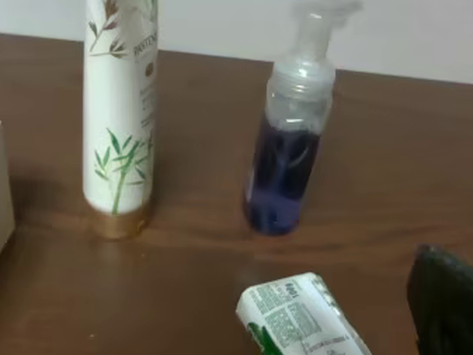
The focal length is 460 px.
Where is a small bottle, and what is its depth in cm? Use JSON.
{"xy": [303, 77], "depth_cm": 29.4}
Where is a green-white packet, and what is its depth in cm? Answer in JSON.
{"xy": [291, 316], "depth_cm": 24.8}
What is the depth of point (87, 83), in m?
0.27
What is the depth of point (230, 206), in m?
0.36
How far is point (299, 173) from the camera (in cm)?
31.4
